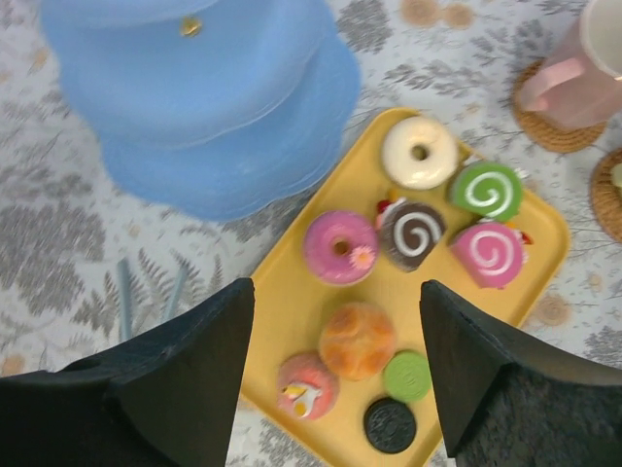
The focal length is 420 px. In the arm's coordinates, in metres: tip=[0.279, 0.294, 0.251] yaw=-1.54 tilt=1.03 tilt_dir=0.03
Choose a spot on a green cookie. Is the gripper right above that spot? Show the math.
Green cookie: pixel (407, 377)
Going straight down, the gripper lands at: (338, 299)
Gap right in the image ~ 0.061 m
Gap up in the image ~ -0.068 m
Image right, in the arm's axes = (cos(yaw), sin(yaw)) = (cos(-1.54), sin(-1.54)) = (0.031, -1.000)
Image up, in the arm's axes = (-sin(yaw), cos(yaw)) = (1.000, 0.031)
Move = gap right * image right + gap up * image up = 0.061 * (0.031, -1.000) + (-0.068) * (1.000, 0.031) = (-0.066, -0.063) m
New position = tip + move = (0.279, 0.294) + (-0.066, -0.063) = (0.213, 0.231) m
Distance to move = sqrt((-0.066)**2 + (-0.063)**2) = 0.091 m
Lined up (within 0.02 m)? 0.091 >= 0.02, so no
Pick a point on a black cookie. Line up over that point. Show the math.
Black cookie: pixel (390, 425)
Going straight down, the gripper lands at: (338, 299)
Gap right in the image ~ 0.044 m
Gap up in the image ~ -0.107 m
Image right, in the arm's axes = (cos(yaw), sin(yaw)) = (cos(-1.54), sin(-1.54)) = (0.031, -1.000)
Image up, in the arm's axes = (-sin(yaw), cos(yaw)) = (1.000, 0.031)
Move = gap right * image right + gap up * image up = 0.044 * (0.031, -1.000) + (-0.107) * (1.000, 0.031) = (-0.106, -0.047) m
New position = tip + move = (0.279, 0.294) + (-0.106, -0.047) = (0.173, 0.247) m
Distance to move = sqrt((-0.106)**2 + (-0.047)**2) = 0.116 m
Lined up before the move (within 0.02 m)? 0.116 >= 0.02, so no
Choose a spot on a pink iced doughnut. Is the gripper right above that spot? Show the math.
Pink iced doughnut: pixel (341, 235)
Going straight down, the gripper lands at: (338, 299)
Gap right in the image ~ 0.003 m
Gap up in the image ~ 0.055 m
Image right, in the arm's axes = (cos(yaw), sin(yaw)) = (cos(-1.54), sin(-1.54)) = (0.031, -1.000)
Image up, in the arm's axes = (-sin(yaw), cos(yaw)) = (1.000, 0.031)
Move = gap right * image right + gap up * image up = 0.003 * (0.031, -1.000) + 0.055 * (1.000, 0.031) = (0.055, -0.001) m
New position = tip + move = (0.279, 0.294) + (0.055, -0.001) = (0.334, 0.293) m
Distance to move = sqrt(0.055**2 + (-0.001)**2) = 0.055 m
Lined up (within 0.02 m)? 0.055 >= 0.02, so no
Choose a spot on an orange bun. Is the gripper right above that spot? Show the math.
Orange bun: pixel (359, 340)
Going straight down, the gripper lands at: (338, 299)
Gap right in the image ~ 0.017 m
Gap up in the image ~ -0.034 m
Image right, in the arm's axes = (cos(yaw), sin(yaw)) = (cos(-1.54), sin(-1.54)) = (0.031, -1.000)
Image up, in the arm's axes = (-sin(yaw), cos(yaw)) = (1.000, 0.031)
Move = gap right * image right + gap up * image up = 0.017 * (0.031, -1.000) + (-0.034) * (1.000, 0.031) = (-0.033, -0.018) m
New position = tip + move = (0.279, 0.294) + (-0.033, -0.018) = (0.246, 0.276) m
Distance to move = sqrt((-0.033)**2 + (-0.018)**2) = 0.038 m
Lined up (within 0.02 m)? 0.038 >= 0.02, so no
